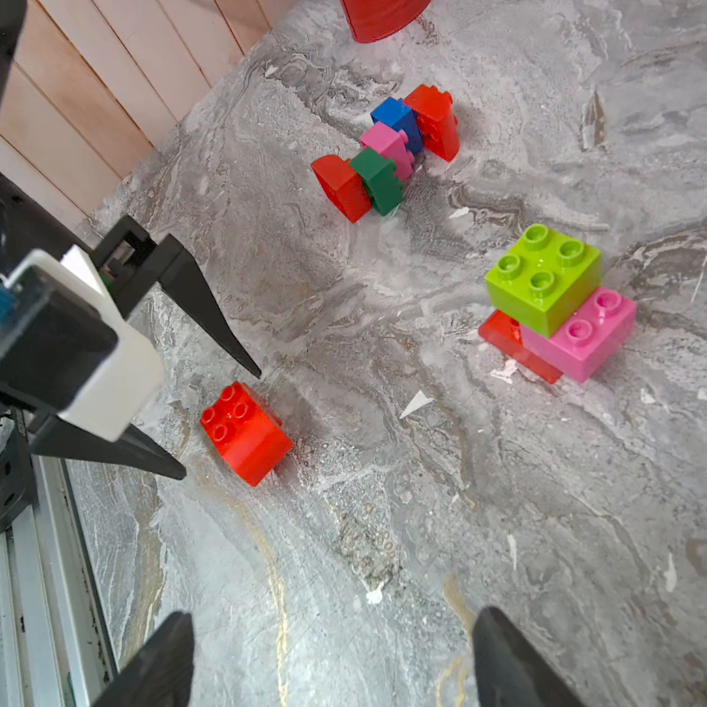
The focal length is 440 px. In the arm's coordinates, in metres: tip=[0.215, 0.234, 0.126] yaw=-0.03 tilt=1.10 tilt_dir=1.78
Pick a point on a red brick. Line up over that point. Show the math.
Red brick: pixel (507, 340)
Going straight down, the gripper lands at: (457, 663)
Gap right in the image ≈ 0.047 m
Gap up in the image ≈ 0.128 m
Image right, in the arm's axes = (cos(yaw), sin(yaw)) = (cos(-0.03), sin(-0.03)) = (1.000, -0.030)
Image up, in the arm's axes = (-sin(yaw), cos(yaw)) = (0.030, 1.000)
Move = gap right × image right + gap up × image up = 0.047 × (1.000, -0.030) + 0.128 × (0.030, 1.000) = (0.051, 0.127) m
New position = tip + move = (0.215, 0.234) + (0.051, 0.127) = (0.266, 0.361) m
Distance to move = √(0.051² + 0.127²) = 0.137 m
Lined up before the move (within 0.02 m)? 0.137 ≥ 0.02, so no
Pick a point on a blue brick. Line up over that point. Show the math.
Blue brick: pixel (396, 115)
Going straight down, the gripper lands at: (457, 663)
Gap right in the image ≈ 0.010 m, ignoring height (the point only appears left of the landing spot because of the viewpoint)
Gap up in the image ≈ 0.319 m
Image right, in the arm's axes = (cos(yaw), sin(yaw)) = (cos(-0.03), sin(-0.03)) = (1.000, -0.030)
Image up, in the arm's axes = (-sin(yaw), cos(yaw)) = (0.030, 1.000)
Move = gap right × image right + gap up × image up = 0.010 × (1.000, -0.030) + 0.319 × (0.030, 1.000) = (0.020, 0.319) m
New position = tip + move = (0.215, 0.234) + (0.020, 0.319) = (0.235, 0.553) m
Distance to move = √(0.020² + 0.319²) = 0.320 m
Lined up before the move (within 0.02 m)? 0.320 ≥ 0.02, so no
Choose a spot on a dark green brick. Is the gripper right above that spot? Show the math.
Dark green brick: pixel (379, 177)
Going straight down, the gripper lands at: (457, 663)
Gap right in the image ≈ -0.007 m
Gap up in the image ≈ 0.268 m
Image right, in the arm's axes = (cos(yaw), sin(yaw)) = (cos(-0.03), sin(-0.03)) = (1.000, -0.030)
Image up, in the arm's axes = (-sin(yaw), cos(yaw)) = (0.030, 1.000)
Move = gap right × image right + gap up × image up = -0.007 × (1.000, -0.030) + 0.268 × (0.030, 1.000) = (0.001, 0.268) m
New position = tip + move = (0.215, 0.234) + (0.001, 0.268) = (0.216, 0.502) m
Distance to move = √(0.001² + 0.268²) = 0.268 m
Lined up (within 0.02 m)? 0.268 ≥ 0.02, so no
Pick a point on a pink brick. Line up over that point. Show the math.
Pink brick: pixel (588, 340)
Going straight down, the gripper lands at: (457, 663)
Gap right in the image ≈ 0.076 m
Gap up in the image ≈ 0.100 m
Image right, in the arm's axes = (cos(yaw), sin(yaw)) = (cos(-0.03), sin(-0.03)) = (1.000, -0.030)
Image up, in the arm's axes = (-sin(yaw), cos(yaw)) = (0.030, 1.000)
Move = gap right × image right + gap up × image up = 0.076 × (1.000, -0.030) + 0.100 × (0.030, 1.000) = (0.079, 0.098) m
New position = tip + move = (0.215, 0.234) + (0.079, 0.098) = (0.294, 0.332) m
Distance to move = √(0.079² + 0.098²) = 0.126 m
Lined up before the move (within 0.02 m)? 0.126 ≥ 0.02, so no
